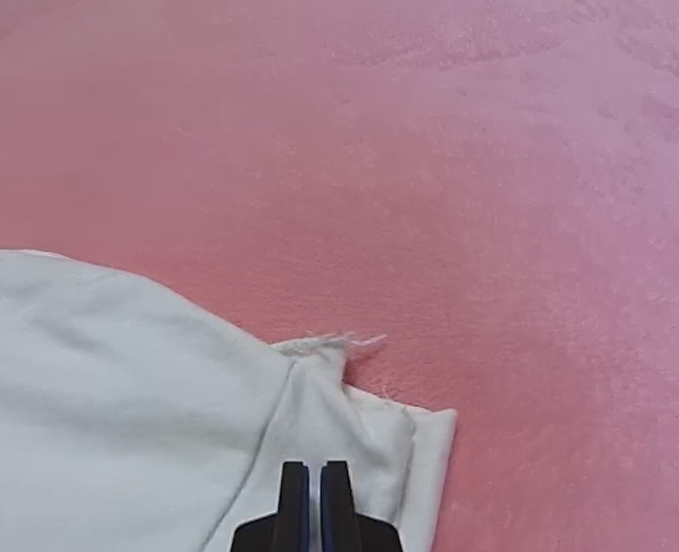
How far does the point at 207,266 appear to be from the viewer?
0.185 m

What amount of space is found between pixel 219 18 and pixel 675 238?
33.7 cm

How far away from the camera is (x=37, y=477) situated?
0.131 m

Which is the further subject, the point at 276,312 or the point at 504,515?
the point at 276,312

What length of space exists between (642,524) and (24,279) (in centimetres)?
23.0

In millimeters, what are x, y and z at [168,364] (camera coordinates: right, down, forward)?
(-52, 26, 152)

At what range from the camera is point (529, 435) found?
5.14 inches

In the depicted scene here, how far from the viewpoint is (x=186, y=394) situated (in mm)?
144

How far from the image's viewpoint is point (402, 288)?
0.168 meters

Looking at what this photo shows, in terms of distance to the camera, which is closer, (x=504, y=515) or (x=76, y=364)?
(x=504, y=515)

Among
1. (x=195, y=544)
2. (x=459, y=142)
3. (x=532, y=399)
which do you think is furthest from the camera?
(x=459, y=142)

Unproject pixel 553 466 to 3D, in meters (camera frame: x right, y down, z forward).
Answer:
(0.058, 0.049, 0.124)

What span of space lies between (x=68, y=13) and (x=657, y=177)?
0.577 meters

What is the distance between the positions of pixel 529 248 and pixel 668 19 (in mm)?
297

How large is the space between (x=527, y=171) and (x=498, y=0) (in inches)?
7.90

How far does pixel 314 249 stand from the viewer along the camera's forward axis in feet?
0.600

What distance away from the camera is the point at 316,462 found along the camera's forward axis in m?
0.128

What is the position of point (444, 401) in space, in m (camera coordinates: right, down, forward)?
(0.030, 0.034, 0.140)

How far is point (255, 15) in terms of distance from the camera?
0.346 m

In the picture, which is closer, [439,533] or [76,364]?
[439,533]

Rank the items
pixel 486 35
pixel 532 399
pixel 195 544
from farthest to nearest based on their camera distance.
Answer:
pixel 486 35, pixel 532 399, pixel 195 544

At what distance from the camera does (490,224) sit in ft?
0.596

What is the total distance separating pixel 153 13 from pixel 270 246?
1.108 feet
